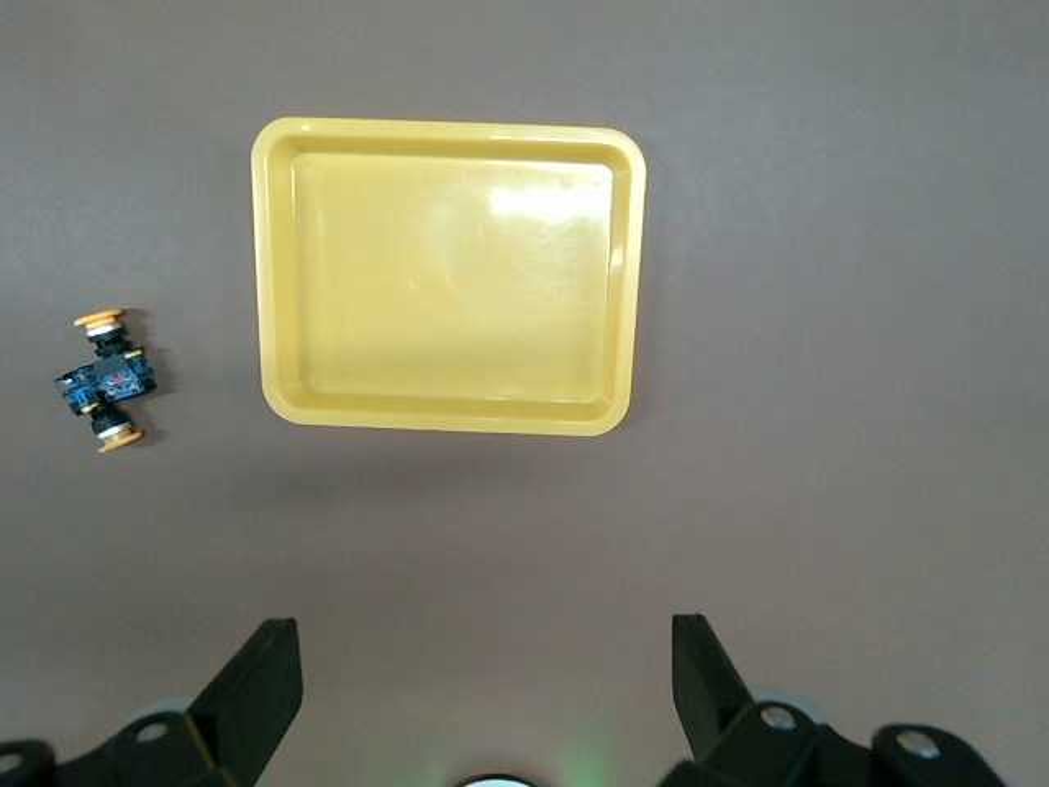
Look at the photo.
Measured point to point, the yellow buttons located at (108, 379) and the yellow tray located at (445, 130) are 37.8 centimeters apart.
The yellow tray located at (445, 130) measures 33.1 centimeters across.
